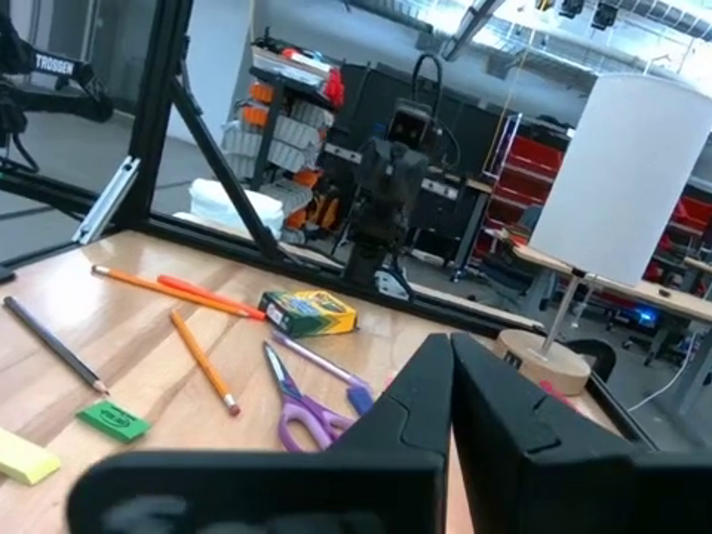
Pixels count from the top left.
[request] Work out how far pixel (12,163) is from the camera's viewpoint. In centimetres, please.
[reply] It's about 78.6 cm away.
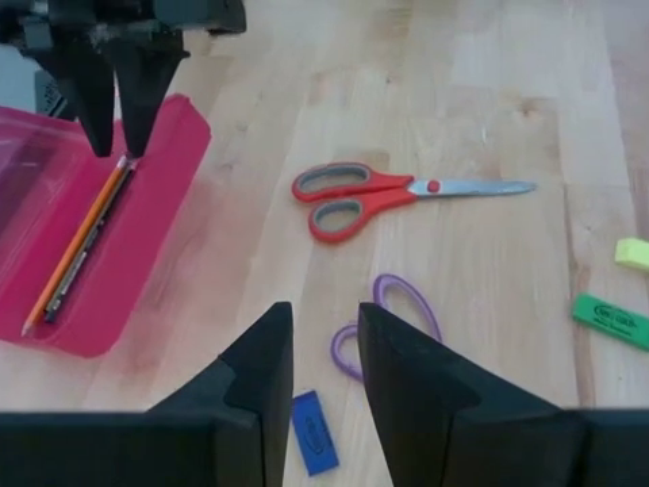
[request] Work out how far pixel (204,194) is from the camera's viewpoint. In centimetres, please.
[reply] It's about 39.2 cm away.
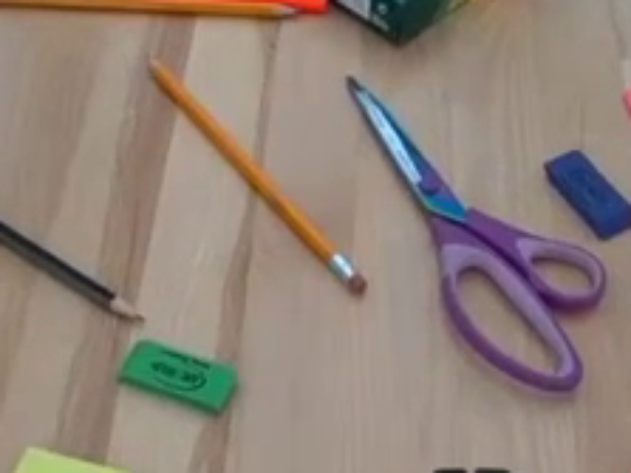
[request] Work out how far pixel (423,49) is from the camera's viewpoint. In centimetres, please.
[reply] It's about 51.1 cm away.
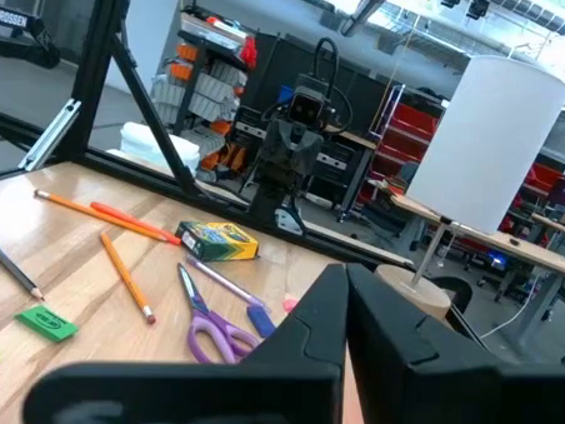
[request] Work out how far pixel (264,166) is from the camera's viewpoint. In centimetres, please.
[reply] It's about 72.9 cm away.
